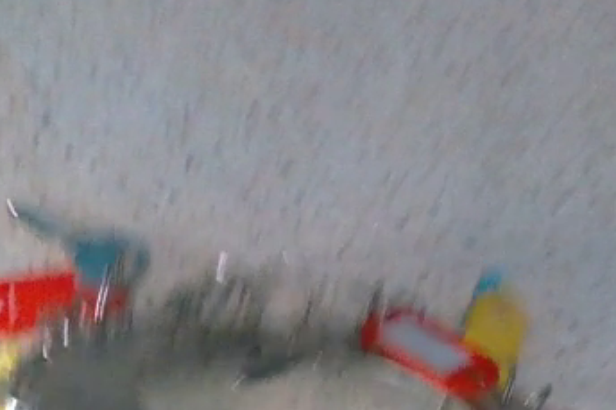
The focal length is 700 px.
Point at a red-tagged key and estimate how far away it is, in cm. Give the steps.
Location: (423, 346)
Opposite edges: (368, 319), (496, 386)
Span in pixels = √((496 − 368)² + (386 − 319)²) = 144 px
Physical span ≈ 5.0 cm
Depth = focal length × physical span ÷ span in pixels = 700 × 5.0 ÷ 144 = 24.3 cm
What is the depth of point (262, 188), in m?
0.267
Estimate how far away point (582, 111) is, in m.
0.314
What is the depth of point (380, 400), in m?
0.234
